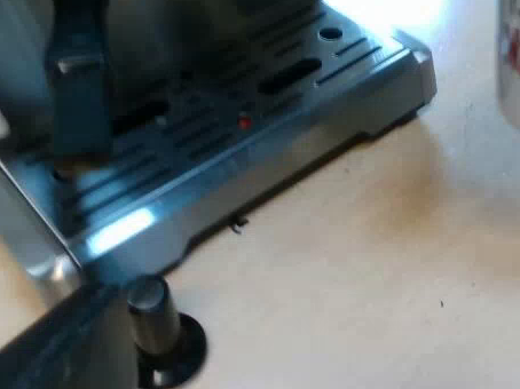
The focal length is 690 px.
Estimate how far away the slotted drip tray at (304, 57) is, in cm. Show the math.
Physical span ≈ 26.9 cm
Opposite edges: (30, 201), (370, 34)
Apparent span = √((370 - 30)² + (201 - 34)²) = 379 px
Distance = focal length × physical span / apparent span = 690 × 26.9 / 379 = 49.0 cm
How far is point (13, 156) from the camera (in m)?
0.44
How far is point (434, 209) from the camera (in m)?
0.48
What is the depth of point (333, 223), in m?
0.47
